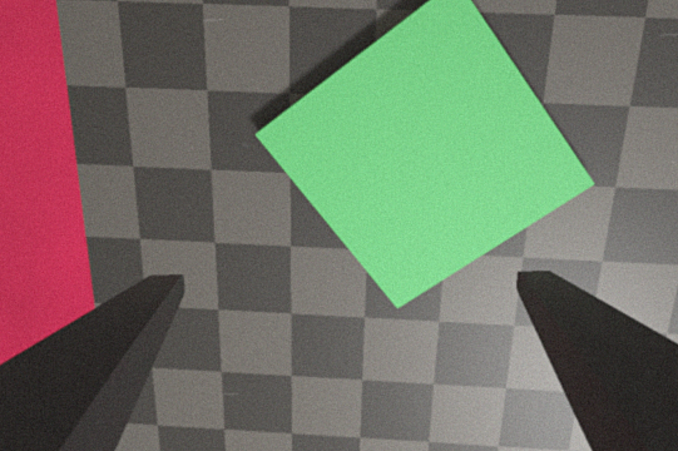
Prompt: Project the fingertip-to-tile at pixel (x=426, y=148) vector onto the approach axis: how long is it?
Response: About 8.3 centimeters

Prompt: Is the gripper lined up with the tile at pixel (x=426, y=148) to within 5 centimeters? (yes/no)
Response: Yes

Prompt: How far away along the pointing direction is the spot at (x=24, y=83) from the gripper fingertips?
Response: About 10.0 centimeters

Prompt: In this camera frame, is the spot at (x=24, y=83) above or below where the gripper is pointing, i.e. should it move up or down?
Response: Up

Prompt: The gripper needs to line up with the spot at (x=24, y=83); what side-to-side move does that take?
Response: Left: 13.0 centimeters

